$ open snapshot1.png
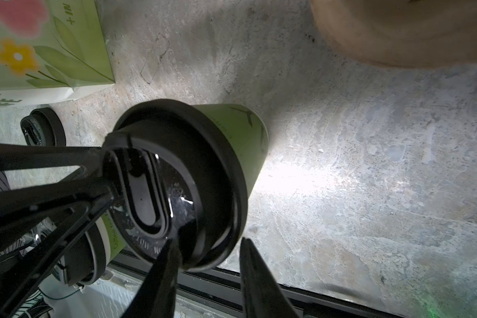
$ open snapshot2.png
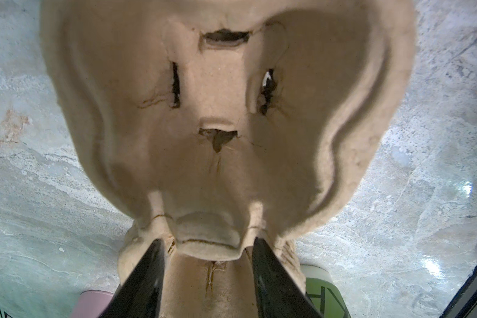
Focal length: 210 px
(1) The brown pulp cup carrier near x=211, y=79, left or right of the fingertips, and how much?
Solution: Right 0.003 m.
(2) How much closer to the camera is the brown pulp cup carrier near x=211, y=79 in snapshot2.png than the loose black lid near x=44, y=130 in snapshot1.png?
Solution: 0.248 m.
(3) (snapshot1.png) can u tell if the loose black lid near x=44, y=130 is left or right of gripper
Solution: Left.
